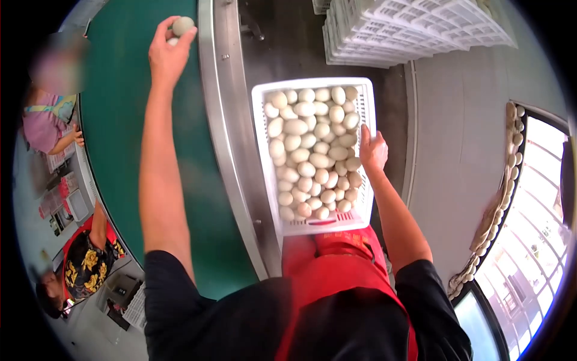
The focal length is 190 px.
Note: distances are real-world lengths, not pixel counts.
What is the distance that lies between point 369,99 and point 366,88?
3.3 cm

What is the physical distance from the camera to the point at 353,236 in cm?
59.5

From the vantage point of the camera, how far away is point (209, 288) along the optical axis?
67.0 cm

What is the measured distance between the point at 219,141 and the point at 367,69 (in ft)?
3.812

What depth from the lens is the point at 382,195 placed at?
1.371 ft

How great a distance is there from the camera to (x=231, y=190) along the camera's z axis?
1.417 feet

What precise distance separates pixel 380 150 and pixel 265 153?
323mm

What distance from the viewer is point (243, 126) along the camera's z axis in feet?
1.873

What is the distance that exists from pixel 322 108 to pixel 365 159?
0.604 feet

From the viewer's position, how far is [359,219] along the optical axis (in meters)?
0.607

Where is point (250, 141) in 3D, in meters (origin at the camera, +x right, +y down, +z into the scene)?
(-0.143, -0.139, 0.585)

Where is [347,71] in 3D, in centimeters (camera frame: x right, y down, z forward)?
(35.5, -74.9, 103.0)

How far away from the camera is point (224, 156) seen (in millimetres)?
391

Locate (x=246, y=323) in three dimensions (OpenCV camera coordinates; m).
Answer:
(-0.062, 0.182, 0.185)

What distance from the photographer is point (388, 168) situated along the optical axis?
1415 mm

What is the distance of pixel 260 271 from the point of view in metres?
0.544

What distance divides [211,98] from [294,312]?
0.425 metres

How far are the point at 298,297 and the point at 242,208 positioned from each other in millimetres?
268
